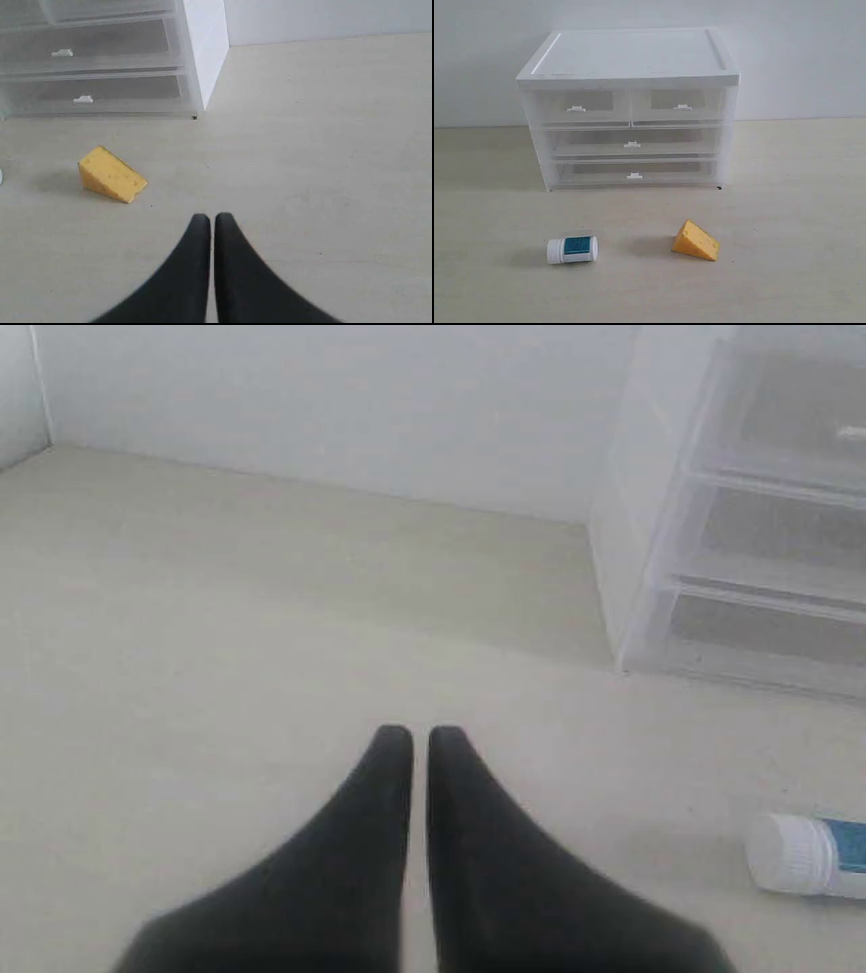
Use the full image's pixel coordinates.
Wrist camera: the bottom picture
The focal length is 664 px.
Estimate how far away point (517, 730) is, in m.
0.405
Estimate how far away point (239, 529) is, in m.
0.576
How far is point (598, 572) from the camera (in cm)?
54.3
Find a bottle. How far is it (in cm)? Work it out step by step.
Pixel: (808, 855)
Endpoints: (803, 894), (809, 817)
Size in the image = sqrt((809 - 803)**2 + (894 - 817)**2) = 77 px
Physical size ~ 3.6 cm
Distance from the camera = focal length * physical size / size in the image = 664 * 3.6 / 77 = 31.0 cm
